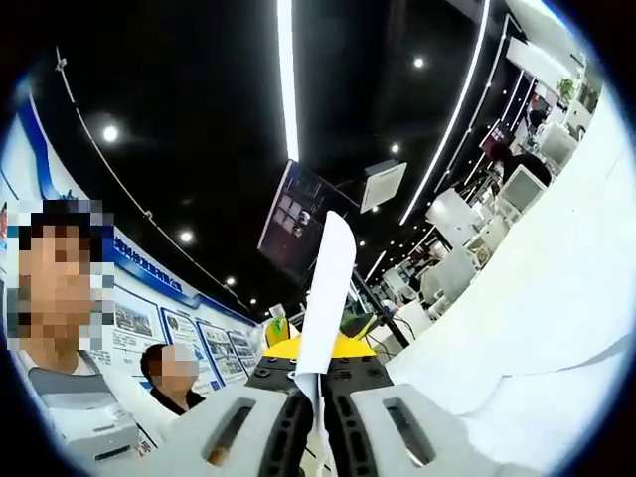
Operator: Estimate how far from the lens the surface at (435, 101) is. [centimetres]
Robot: Depth: 274.3cm.
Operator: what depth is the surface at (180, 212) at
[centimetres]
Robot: Somewhere near 222.5cm.
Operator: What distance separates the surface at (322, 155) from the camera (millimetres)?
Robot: Around 2750mm.
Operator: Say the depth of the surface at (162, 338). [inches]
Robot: The depth is 54.7in.
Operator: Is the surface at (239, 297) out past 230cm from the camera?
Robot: yes
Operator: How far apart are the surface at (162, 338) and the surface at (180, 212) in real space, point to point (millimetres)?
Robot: Looks like 1555mm.
